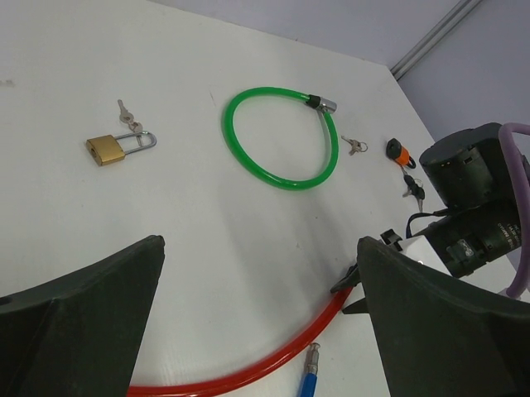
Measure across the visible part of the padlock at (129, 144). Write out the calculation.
Physical size ≈ 7.4 cm
Endpoints: (90, 153), (156, 138)
Size in the image = √((156 − 90)² + (153 − 138)²) = 68 px
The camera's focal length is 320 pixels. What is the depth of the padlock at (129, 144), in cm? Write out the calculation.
Distance from the camera = focal length × physical size / size in the image = 320 × 7.4 / 68 = 34.8 cm
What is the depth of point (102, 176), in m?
0.33
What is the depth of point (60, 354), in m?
0.08
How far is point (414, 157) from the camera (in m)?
0.69
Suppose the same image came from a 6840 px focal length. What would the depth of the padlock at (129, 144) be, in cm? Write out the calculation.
Distance from the camera = focal length × physical size / size in the image = 6840 × 7.4 / 68 = 744.4 cm
